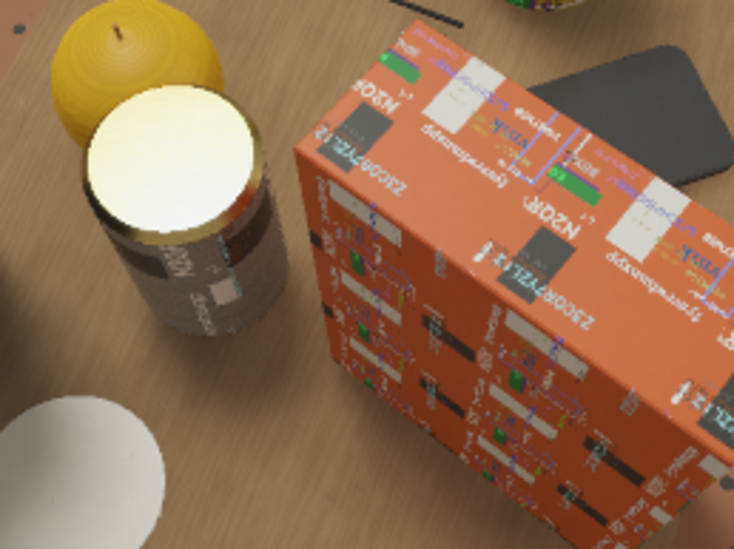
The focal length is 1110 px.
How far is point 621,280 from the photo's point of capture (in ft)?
1.055

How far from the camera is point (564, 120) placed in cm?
34.3

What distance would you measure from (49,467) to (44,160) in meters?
0.163

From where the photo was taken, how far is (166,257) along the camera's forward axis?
17.46 inches

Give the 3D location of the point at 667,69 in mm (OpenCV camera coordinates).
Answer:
(154, -105, 573)

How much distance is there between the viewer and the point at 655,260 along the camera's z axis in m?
0.324

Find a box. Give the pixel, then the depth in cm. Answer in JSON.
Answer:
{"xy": [544, 297], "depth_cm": 32.0}

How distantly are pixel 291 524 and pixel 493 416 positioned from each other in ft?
0.414

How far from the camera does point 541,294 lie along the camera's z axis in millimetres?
320

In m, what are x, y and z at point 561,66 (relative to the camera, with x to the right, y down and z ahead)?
(0.102, -0.108, 0.585)

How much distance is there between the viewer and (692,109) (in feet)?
1.847

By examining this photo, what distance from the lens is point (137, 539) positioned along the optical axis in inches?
19.23

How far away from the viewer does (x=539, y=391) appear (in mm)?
360

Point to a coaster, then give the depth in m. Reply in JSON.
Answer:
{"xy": [69, 490], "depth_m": 0.498}
